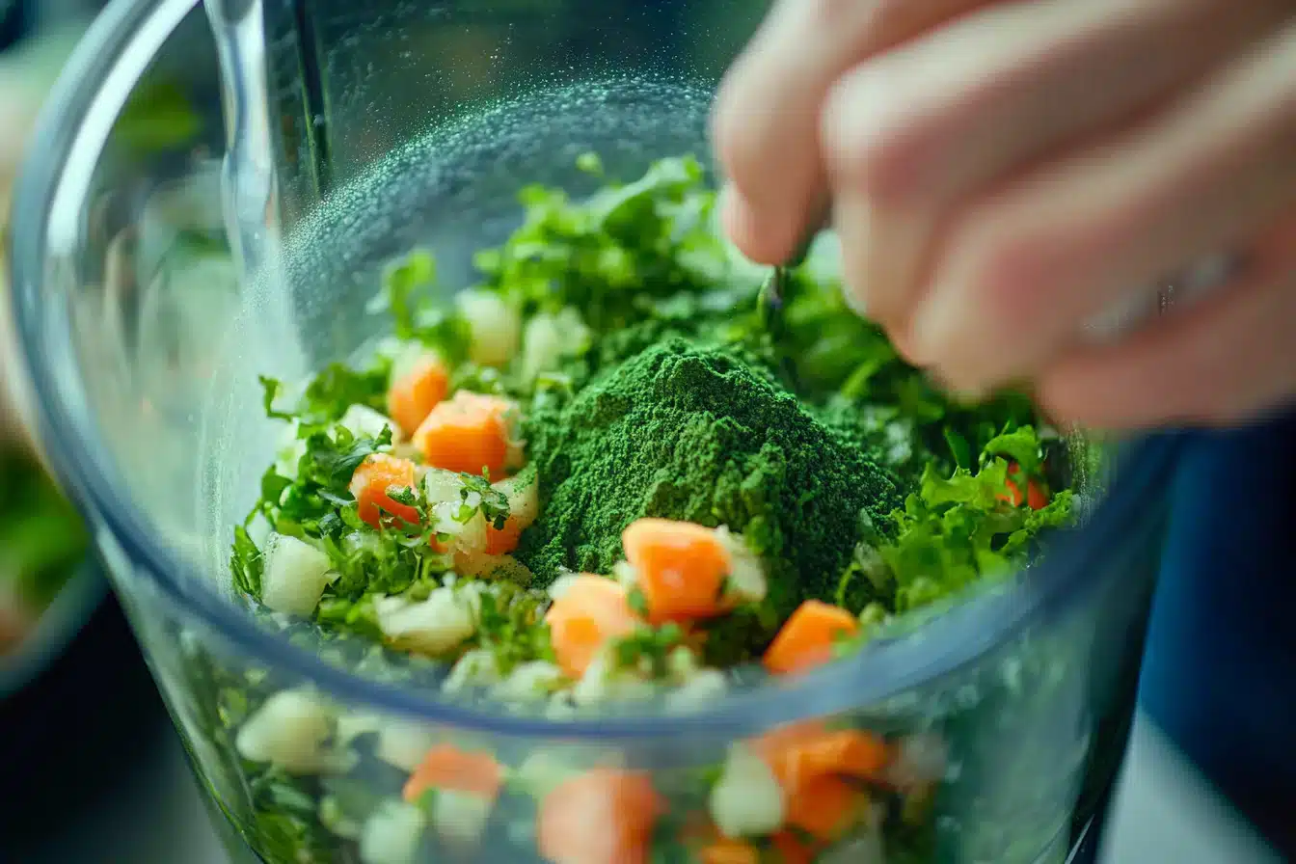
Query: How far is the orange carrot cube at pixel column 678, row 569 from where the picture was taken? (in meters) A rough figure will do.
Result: 0.28
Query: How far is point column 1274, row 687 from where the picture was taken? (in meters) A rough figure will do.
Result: 0.34
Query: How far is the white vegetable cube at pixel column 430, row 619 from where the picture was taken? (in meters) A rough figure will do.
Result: 0.30
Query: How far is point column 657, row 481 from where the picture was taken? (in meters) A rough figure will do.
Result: 0.30
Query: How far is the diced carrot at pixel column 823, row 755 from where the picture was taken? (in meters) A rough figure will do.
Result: 0.25
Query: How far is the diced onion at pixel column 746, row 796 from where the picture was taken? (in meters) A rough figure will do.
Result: 0.25
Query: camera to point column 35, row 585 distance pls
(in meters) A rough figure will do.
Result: 0.40
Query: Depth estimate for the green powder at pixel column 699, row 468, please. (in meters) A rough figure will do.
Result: 0.30
